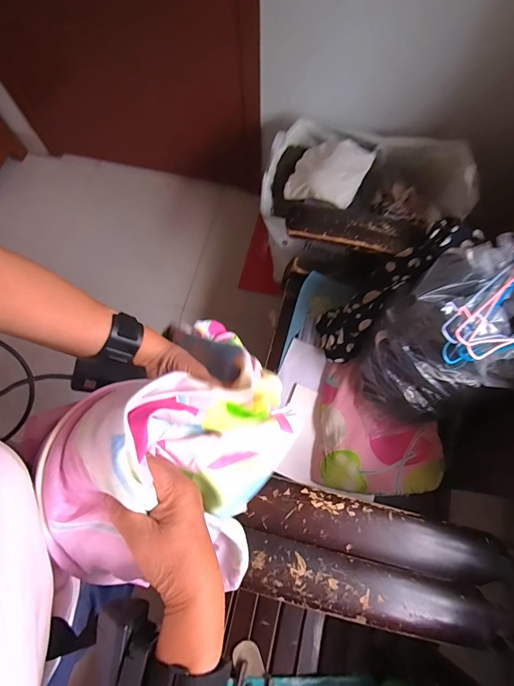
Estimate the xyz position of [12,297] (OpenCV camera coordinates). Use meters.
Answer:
(-0.221, -0.041, 0.329)

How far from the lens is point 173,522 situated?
278 mm

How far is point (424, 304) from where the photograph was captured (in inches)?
26.27

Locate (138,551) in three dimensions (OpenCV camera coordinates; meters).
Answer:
(-0.088, 0.155, 0.270)

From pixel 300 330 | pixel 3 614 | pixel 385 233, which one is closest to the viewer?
pixel 3 614

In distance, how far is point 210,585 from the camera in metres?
0.274

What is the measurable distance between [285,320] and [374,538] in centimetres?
56.0

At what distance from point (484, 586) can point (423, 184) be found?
3.497 feet

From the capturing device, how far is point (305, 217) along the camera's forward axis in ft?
2.783

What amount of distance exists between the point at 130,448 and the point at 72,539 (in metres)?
0.117

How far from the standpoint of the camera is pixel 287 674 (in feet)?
2.474

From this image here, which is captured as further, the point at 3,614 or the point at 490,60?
the point at 490,60

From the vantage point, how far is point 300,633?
0.782m

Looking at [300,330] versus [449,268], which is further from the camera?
[300,330]

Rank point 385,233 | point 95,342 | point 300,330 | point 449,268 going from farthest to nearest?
point 300,330
point 385,233
point 449,268
point 95,342

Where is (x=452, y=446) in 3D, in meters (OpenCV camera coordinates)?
(0.457, 0.241, 0.847)

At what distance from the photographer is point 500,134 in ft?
3.913

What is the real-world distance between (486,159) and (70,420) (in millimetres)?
1521

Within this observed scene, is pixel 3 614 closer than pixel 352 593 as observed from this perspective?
Yes

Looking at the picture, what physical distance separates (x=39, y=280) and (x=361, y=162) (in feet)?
2.934

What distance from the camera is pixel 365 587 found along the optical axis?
0.598 m

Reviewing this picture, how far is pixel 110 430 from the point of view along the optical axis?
274 mm

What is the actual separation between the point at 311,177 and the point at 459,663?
3.735ft
